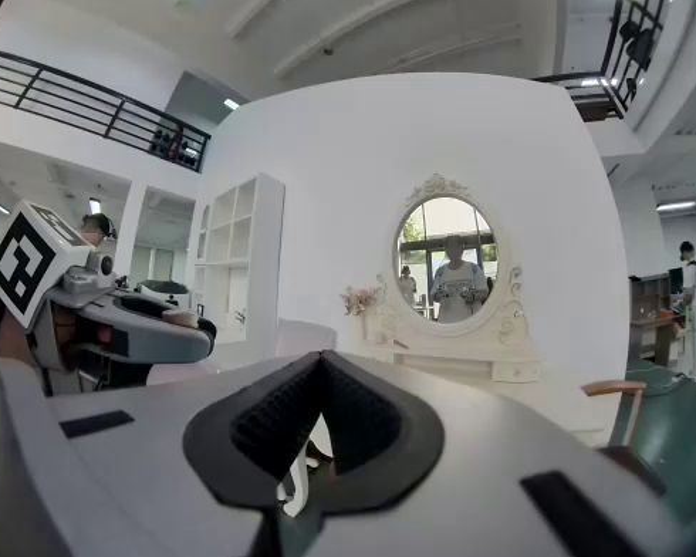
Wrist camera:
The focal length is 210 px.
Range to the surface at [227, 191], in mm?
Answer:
1573 millimetres
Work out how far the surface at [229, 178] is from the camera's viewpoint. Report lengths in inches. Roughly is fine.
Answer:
84 inches
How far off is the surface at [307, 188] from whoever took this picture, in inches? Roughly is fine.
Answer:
56 inches
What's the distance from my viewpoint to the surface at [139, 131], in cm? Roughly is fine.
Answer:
202 centimetres
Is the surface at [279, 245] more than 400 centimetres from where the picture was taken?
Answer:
No
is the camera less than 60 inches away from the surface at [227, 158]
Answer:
No
